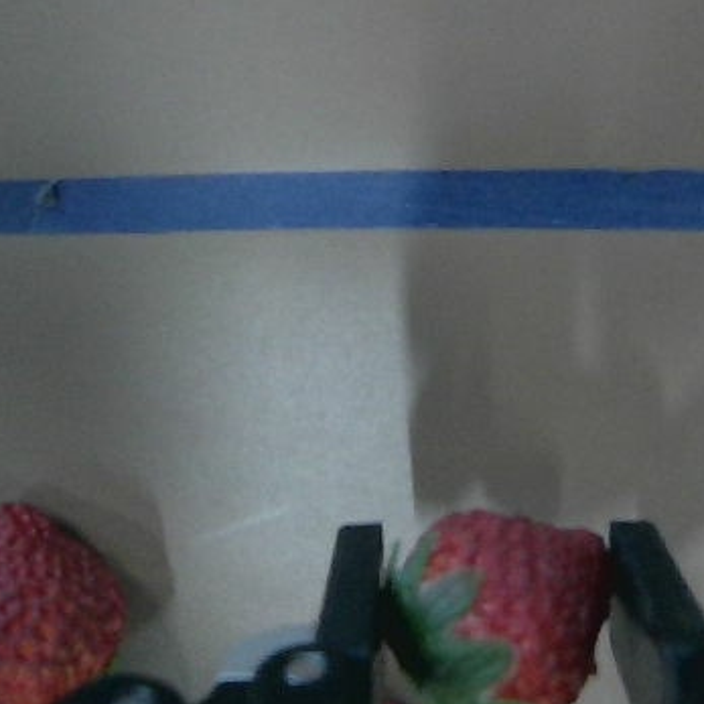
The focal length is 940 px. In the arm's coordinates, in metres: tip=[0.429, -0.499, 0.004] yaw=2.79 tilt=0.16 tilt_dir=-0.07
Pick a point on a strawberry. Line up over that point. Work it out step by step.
Strawberry: pixel (31, 619)
Spot straight below the gripper: (496, 581)
Offset right in the picture ~ -0.077 m
Offset up in the picture ~ -0.004 m
Picture right, in the arm's axes = (cos(yaw), sin(yaw)) = (cos(2.79), sin(2.79)) = (-0.939, 0.344)
Picture up, in the arm's axes = (-sin(yaw), cos(yaw)) = (-0.344, -0.939)
Move = offset right * picture right + offset up * picture up = -0.077 * (-0.939, 0.344) + (-0.004) * (-0.344, -0.939) = (0.074, -0.023) m
Target = tip + move = (0.429, -0.499) + (0.074, -0.023) = (0.503, -0.522) m
Distance to move = sqrt(0.074**2 + (-0.023)**2) = 0.077 m
Lined up to begin with (within 0.02 m)? 0.077 >= 0.02, so no
